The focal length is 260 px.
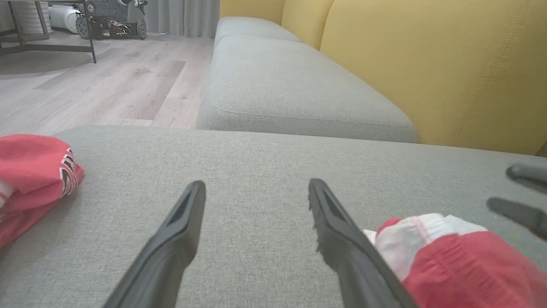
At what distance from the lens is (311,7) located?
68.78 inches

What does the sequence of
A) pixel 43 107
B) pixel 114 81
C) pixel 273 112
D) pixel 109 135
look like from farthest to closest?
pixel 114 81
pixel 43 107
pixel 273 112
pixel 109 135

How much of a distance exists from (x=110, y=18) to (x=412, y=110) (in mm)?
3105

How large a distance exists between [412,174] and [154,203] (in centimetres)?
32.7

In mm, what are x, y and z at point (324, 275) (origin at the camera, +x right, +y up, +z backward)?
(41, -98, -209)

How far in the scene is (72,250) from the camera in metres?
0.19

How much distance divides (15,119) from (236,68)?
3.422 feet

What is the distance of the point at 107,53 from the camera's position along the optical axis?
216.3cm

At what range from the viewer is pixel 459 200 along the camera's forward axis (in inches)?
12.70

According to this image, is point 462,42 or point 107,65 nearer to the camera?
point 462,42

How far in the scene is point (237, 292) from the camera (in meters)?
0.19

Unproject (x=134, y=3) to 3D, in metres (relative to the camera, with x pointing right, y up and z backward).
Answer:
(-1.509, 1.638, -2.755)

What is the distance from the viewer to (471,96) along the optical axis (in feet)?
2.06

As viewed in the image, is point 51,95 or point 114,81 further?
point 114,81

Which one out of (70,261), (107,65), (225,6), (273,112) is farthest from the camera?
(225,6)

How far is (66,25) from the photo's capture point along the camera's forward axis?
8.569 feet

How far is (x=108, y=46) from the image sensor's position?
236.9 centimetres

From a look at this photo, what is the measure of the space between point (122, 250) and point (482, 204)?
396mm

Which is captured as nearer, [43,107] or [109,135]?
[109,135]

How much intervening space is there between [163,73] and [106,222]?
1894mm

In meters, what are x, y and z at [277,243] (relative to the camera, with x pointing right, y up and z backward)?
(0.004, -0.080, -0.229)

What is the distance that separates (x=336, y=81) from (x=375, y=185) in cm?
55.4

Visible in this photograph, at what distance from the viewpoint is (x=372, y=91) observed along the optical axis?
33.18 inches
